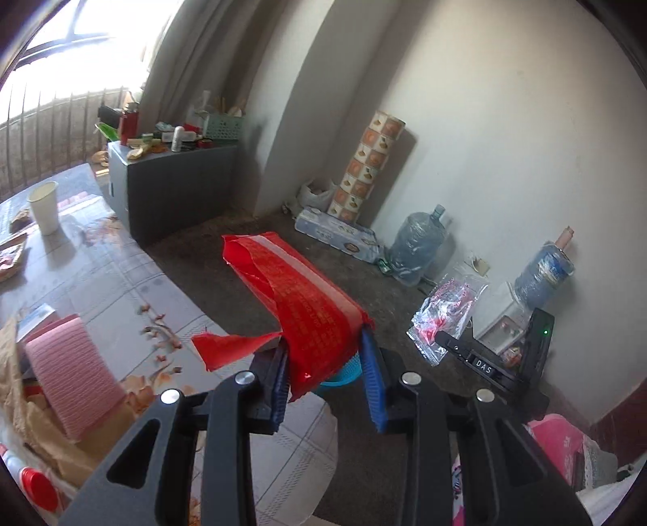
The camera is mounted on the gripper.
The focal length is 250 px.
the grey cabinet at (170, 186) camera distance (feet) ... 3
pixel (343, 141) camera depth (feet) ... 5
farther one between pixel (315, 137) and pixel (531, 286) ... pixel (315, 137)
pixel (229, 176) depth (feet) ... 4
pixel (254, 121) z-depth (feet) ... 4
